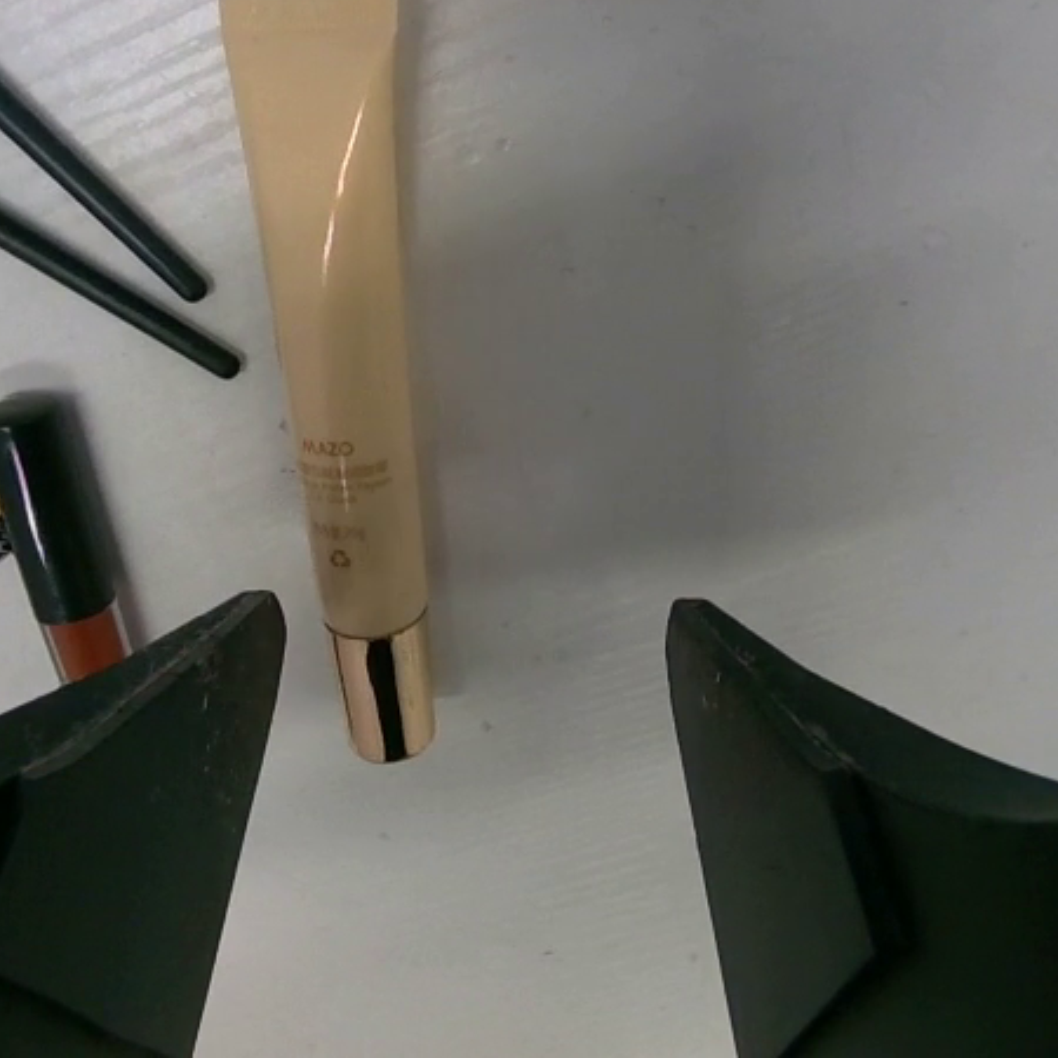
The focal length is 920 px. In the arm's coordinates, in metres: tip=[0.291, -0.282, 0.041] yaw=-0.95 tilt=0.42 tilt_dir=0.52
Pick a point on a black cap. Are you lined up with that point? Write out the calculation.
Black cap: at (29, 433)
Going straight down, the gripper lands at: (473, 557)
Error right in the image ~ -0.070 m
Error up in the image ~ 0.027 m
Image right, in the arm's axes = (cos(yaw), sin(yaw)) = (cos(-0.95), sin(-0.95)) = (0.582, -0.813)
Image up, in the arm's axes = (-sin(yaw), cos(yaw)) = (0.813, 0.582)
Move = error right * image right + error up * image up = -0.070 * (0.582, -0.813) + 0.027 * (0.813, 0.582) = (-0.019, 0.073) m
Target = tip + move = (0.291, -0.282) + (-0.019, 0.073) = (0.272, -0.209) m
Length of the move = sqrt((-0.019)**2 + 0.073**2) = 0.075 m
Lined up (within 0.02 m)? 0.075 >= 0.02, so no
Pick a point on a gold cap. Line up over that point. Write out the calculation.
Gold cap: at (384, 671)
Going straight down, the gripper lands at: (473, 557)
Error right in the image ~ -0.016 m
Error up in the image ~ -0.013 m
Image right, in the arm's axes = (cos(yaw), sin(yaw)) = (cos(-0.95), sin(-0.95)) = (0.582, -0.813)
Image up, in the arm's axes = (-sin(yaw), cos(yaw)) = (0.813, 0.582)
Move = error right * image right + error up * image up = -0.016 * (0.582, -0.813) + (-0.013) * (0.813, 0.582) = (-0.020, 0.005) m
Target = tip + move = (0.291, -0.282) + (-0.020, 0.005) = (0.271, -0.277) m
Length of the move = sqrt((-0.020)**2 + 0.005**2) = 0.021 m
Already lined up (within 0.02 m)? 0.021 >= 0.02, so no
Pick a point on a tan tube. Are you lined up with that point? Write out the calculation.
Tan tube: at (311, 52)
Going straight down, the gripper lands at: (473, 557)
Error right in the image ~ -0.021 m
Error up in the image ~ 0.081 m
Image right, in the arm's axes = (cos(yaw), sin(yaw)) = (cos(-0.95), sin(-0.95)) = (0.582, -0.813)
Image up, in the arm's axes = (-sin(yaw), cos(yaw)) = (0.813, 0.582)
Move = error right * image right + error up * image up = -0.021 * (0.582, -0.813) + 0.081 * (0.813, 0.582) = (0.054, 0.064) m
Target = tip + move = (0.291, -0.282) + (0.054, 0.064) = (0.345, -0.218) m
Length of the move = sqrt(0.054**2 + 0.064**2) = 0.084 m
Lined up (within 0.02 m)? 0.084 >= 0.02, so no
